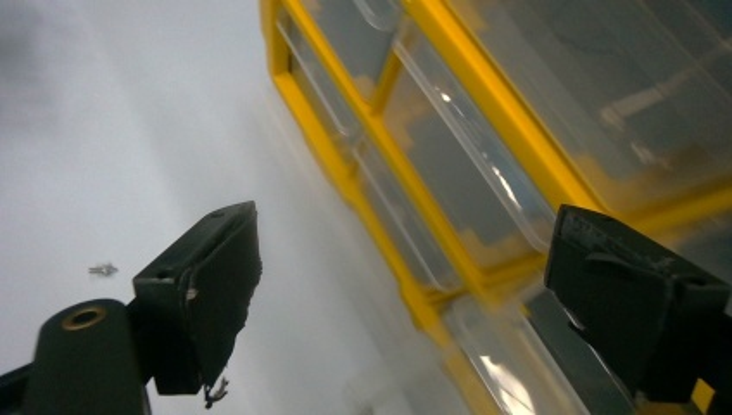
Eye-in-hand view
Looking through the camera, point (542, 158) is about five inches away.
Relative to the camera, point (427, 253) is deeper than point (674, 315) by seven inches.
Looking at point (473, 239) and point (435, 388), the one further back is point (435, 388).
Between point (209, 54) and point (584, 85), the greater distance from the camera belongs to point (209, 54).
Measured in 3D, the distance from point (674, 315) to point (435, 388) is eleven inches.
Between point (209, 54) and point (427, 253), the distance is twelve inches.
